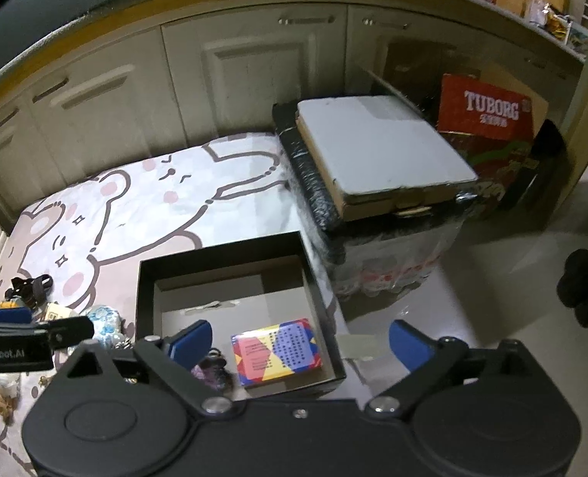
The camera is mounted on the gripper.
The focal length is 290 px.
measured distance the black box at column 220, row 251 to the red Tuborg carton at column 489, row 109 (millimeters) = 591
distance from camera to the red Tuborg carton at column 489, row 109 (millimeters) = 456
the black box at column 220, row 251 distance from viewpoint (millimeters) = 314
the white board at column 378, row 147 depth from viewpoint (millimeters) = 344
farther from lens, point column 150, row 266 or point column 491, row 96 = point column 491, row 96
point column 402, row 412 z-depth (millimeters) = 49
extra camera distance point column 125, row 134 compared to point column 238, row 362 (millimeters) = 173
